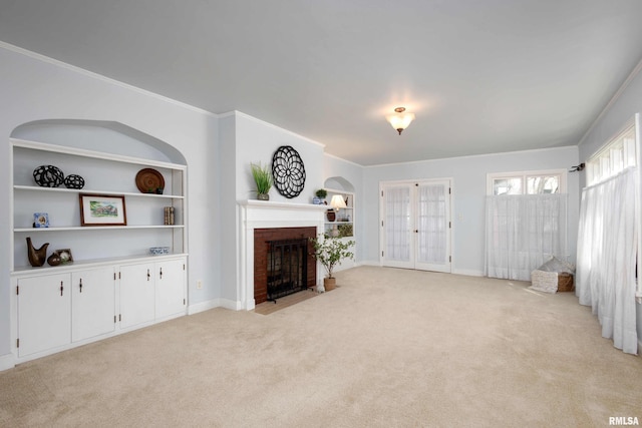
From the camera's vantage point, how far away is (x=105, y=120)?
10.3 ft

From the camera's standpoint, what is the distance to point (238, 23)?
7.16 ft

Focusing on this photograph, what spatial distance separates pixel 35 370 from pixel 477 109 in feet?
17.1

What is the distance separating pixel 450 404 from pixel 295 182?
12.1ft

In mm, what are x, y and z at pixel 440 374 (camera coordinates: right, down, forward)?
(956, 1280, 2416)

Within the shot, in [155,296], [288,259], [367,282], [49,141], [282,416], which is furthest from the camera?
[367,282]

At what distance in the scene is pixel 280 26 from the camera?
2.21 m

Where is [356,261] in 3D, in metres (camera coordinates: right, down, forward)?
(0.91, 1.20, 7.70)

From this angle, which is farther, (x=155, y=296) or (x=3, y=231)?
(x=155, y=296)

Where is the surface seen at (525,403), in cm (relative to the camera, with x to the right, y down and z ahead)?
(138, 128, 204)

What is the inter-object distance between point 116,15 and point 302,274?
411 cm

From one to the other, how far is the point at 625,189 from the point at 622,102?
1.02 meters

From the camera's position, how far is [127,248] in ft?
11.8

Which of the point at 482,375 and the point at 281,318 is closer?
the point at 482,375

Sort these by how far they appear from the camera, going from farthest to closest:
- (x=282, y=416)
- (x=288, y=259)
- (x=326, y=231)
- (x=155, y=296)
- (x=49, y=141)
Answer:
1. (x=326, y=231)
2. (x=288, y=259)
3. (x=155, y=296)
4. (x=49, y=141)
5. (x=282, y=416)

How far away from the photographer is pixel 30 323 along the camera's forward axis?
2627 millimetres

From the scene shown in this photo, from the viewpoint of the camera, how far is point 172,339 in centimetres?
310

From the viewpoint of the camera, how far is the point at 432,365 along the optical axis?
8.41 feet

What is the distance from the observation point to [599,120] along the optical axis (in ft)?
13.6

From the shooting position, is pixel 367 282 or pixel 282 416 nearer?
pixel 282 416

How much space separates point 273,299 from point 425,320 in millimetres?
2112

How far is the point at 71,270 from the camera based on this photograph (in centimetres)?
287

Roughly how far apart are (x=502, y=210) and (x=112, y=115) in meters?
6.71
